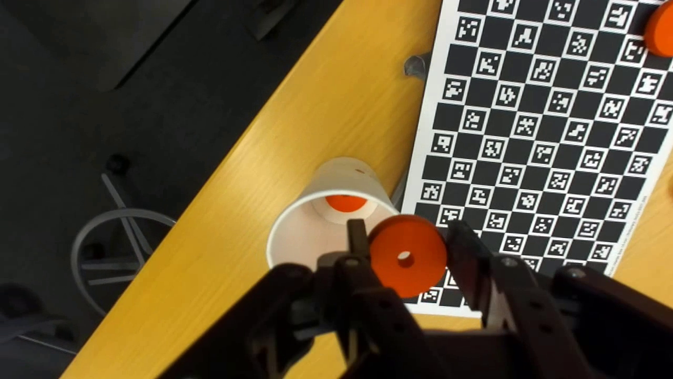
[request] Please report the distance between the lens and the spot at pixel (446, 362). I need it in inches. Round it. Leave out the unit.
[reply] 3
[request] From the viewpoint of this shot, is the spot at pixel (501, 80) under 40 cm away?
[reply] yes
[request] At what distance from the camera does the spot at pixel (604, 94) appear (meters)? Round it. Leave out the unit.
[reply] 0.28
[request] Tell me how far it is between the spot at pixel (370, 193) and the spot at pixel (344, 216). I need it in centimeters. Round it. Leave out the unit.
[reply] 11
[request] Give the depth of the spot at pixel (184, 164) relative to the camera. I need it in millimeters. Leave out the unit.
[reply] 1398
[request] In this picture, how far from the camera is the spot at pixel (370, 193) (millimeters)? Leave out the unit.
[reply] 221
